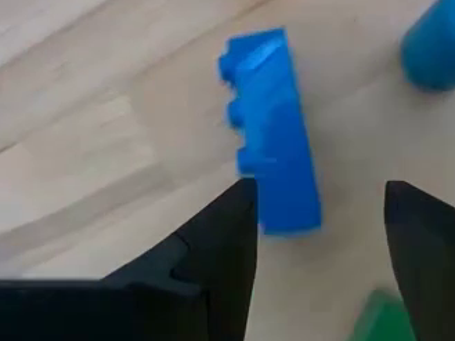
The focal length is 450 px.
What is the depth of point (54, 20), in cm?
18.1
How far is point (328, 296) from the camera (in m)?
0.17
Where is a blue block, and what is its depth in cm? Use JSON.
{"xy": [263, 111], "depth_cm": 14.1}
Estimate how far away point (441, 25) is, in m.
0.12
